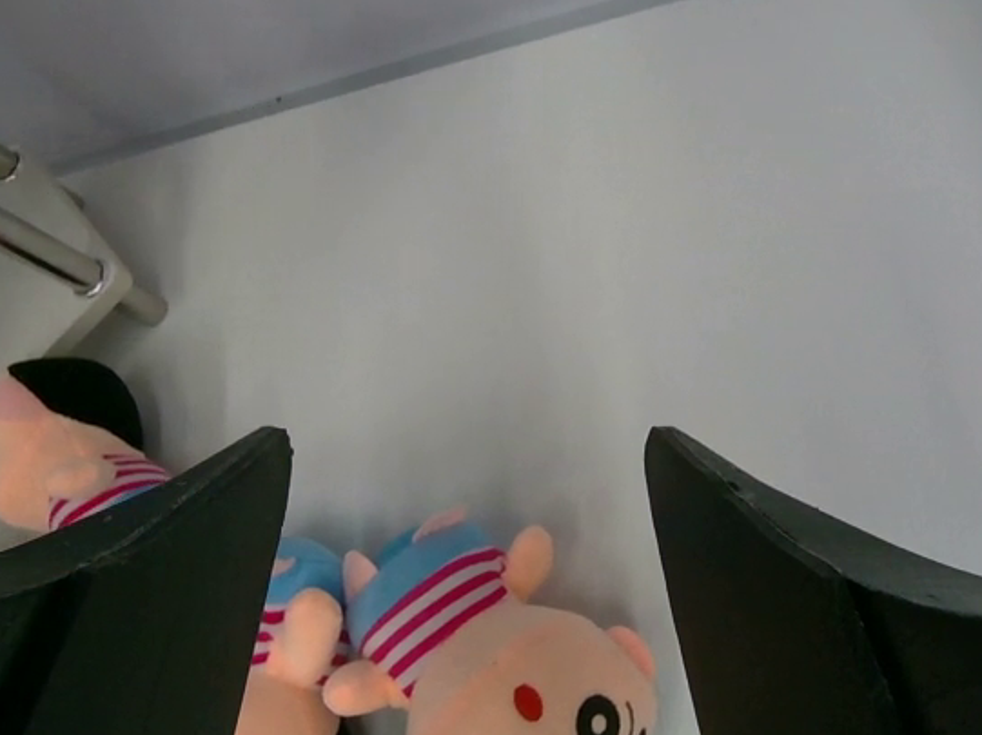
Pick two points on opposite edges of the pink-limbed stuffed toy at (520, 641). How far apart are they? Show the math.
Physical span ≈ 14.1 cm
Edge pixels: (353, 641), (643, 641)
Span in pixels = 643 − 353 = 290 px
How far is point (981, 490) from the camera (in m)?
0.35
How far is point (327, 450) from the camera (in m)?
0.47
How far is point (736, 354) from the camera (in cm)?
41.1
